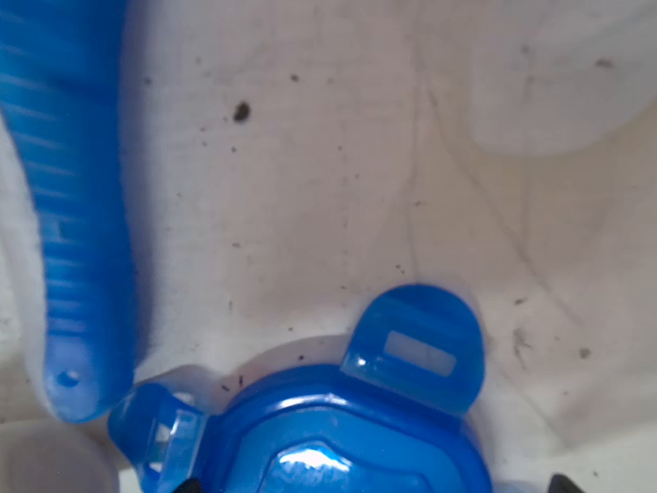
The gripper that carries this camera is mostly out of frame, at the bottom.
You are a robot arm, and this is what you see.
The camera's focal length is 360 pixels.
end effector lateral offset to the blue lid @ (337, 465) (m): left 0.01
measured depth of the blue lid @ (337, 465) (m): 0.10
